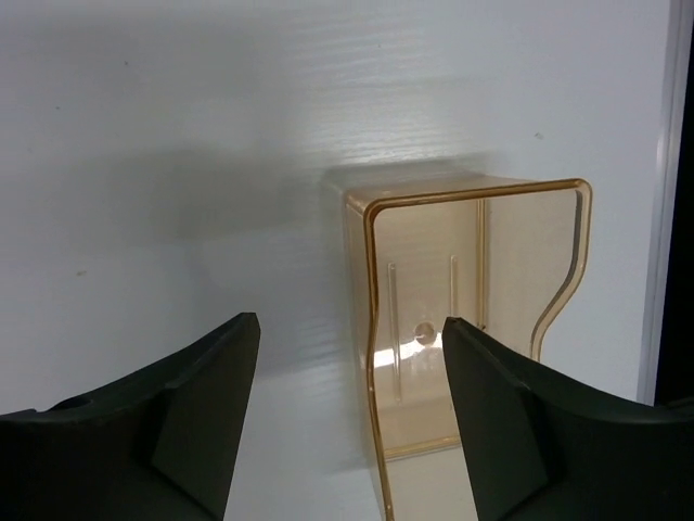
Let me know the depth of point (512, 52). Answer: Depth: 19.0 centimeters.
Estimate the camera's range to point (230, 375). Answer: Somewhere near 11.2 centimeters.
For this image, determine the depth of point (86, 193). Answer: About 17.2 centimeters from the camera.
Point (412, 68) vs point (588, 164), which is nearer the lens? Answer: Pretty sure it's point (412, 68).
From this vantage point, how far off is point (532, 388)? Answer: About 8.3 centimeters.
